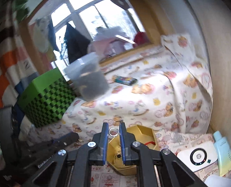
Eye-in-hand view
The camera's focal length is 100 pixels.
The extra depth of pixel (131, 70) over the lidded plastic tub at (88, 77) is 6 centimetres.
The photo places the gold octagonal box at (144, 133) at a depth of 24 centimetres.
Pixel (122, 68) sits 29 centimetres from the camera.
